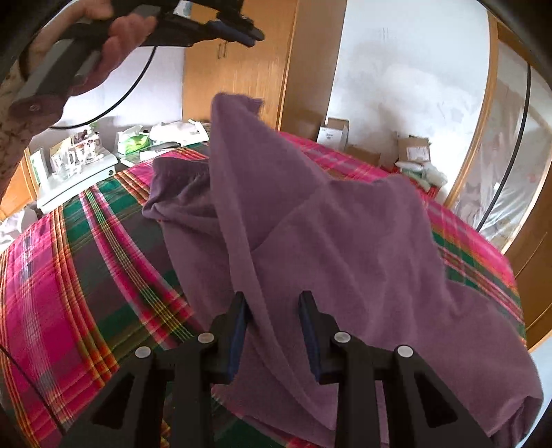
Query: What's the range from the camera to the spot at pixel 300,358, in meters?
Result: 0.120 m
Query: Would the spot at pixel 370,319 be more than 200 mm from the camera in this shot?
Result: No
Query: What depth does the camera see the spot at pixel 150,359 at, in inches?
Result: 2.4 in
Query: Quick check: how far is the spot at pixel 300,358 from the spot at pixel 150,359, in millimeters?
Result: 92 mm
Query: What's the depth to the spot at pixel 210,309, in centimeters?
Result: 14.7 cm
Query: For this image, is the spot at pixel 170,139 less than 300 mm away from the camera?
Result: No
